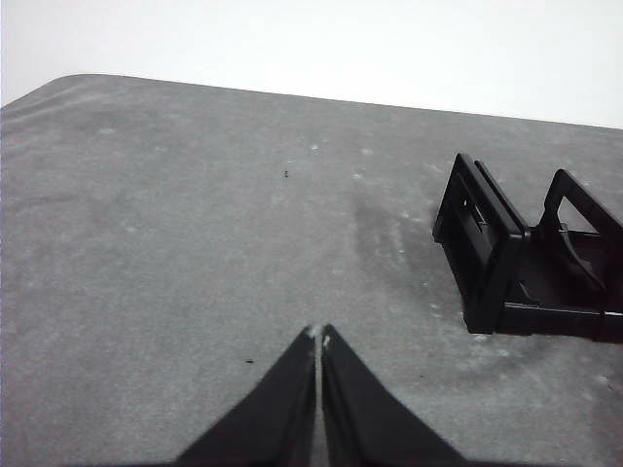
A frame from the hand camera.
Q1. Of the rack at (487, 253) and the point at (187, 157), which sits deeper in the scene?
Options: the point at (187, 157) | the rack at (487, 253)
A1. the point at (187, 157)

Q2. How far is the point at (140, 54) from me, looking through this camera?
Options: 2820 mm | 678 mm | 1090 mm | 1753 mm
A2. 678 mm

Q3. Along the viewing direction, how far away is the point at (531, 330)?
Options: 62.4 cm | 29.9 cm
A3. 29.9 cm

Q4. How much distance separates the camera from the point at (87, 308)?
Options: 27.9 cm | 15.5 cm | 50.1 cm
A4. 27.9 cm

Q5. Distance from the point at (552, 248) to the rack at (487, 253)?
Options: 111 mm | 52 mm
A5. 111 mm

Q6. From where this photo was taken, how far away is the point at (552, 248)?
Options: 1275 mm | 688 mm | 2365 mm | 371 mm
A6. 371 mm

